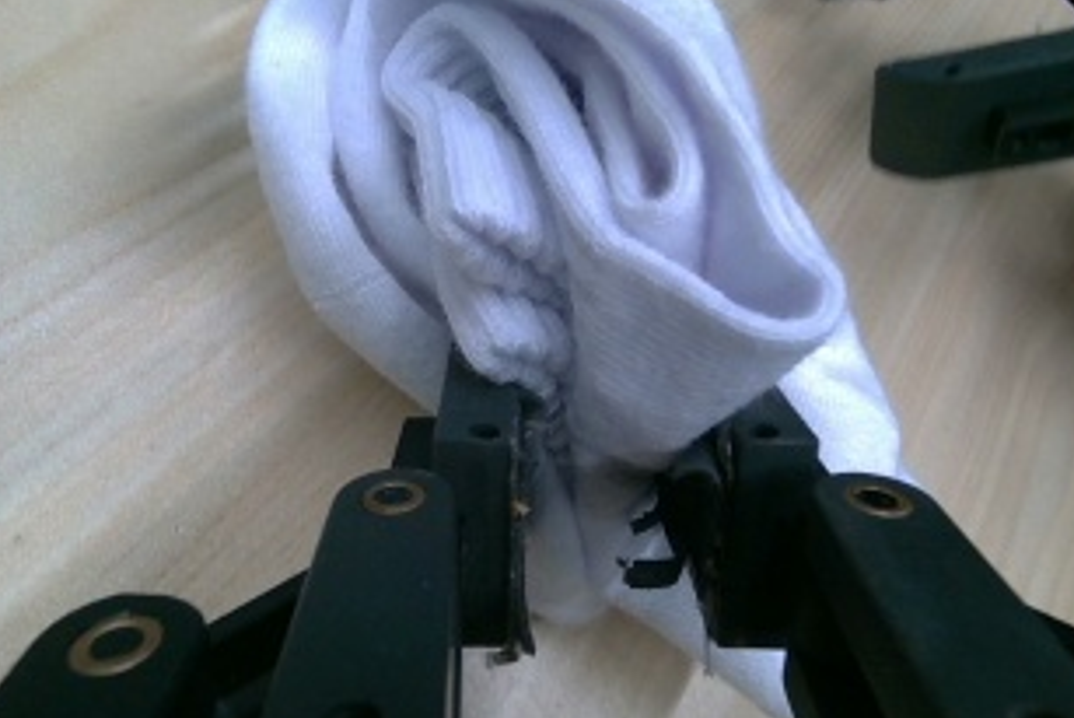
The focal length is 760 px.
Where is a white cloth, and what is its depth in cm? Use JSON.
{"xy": [537, 211], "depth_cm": 8.2}
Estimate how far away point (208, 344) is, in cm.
10.9
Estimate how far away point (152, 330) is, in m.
0.107
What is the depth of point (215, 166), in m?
0.120
